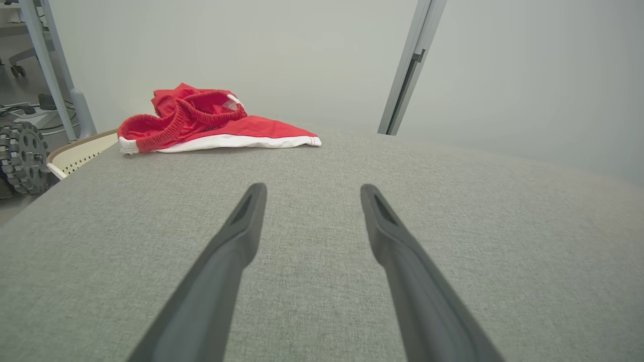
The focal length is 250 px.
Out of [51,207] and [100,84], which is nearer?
[51,207]

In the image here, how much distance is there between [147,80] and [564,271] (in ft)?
3.324

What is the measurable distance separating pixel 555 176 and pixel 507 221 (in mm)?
251

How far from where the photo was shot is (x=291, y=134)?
376mm

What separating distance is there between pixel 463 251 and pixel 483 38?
0.646 m

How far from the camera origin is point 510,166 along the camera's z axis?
434 millimetres

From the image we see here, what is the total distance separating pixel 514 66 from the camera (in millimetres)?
658

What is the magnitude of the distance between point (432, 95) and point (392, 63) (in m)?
0.159

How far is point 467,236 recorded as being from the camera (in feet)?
0.862

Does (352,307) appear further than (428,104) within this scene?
No

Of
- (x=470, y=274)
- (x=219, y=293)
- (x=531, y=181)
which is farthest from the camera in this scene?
(x=531, y=181)

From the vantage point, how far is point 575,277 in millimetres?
237

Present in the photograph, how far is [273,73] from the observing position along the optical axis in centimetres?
70.6

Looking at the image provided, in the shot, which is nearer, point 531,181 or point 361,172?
point 361,172

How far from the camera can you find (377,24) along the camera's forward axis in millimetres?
627

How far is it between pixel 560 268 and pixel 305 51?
0.678 metres

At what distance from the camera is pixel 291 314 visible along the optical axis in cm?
18.0

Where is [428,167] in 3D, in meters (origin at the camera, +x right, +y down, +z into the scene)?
(0.166, -0.011, 0.379)

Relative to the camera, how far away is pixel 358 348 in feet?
0.555

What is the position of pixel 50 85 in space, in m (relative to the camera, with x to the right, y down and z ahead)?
(-0.917, -0.300, 0.772)

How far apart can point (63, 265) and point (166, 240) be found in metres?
0.078

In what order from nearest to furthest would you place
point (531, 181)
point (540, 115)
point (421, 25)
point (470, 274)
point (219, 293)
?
point (219, 293)
point (470, 274)
point (531, 181)
point (421, 25)
point (540, 115)

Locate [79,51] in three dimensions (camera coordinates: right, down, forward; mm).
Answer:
(-731, -372, 698)
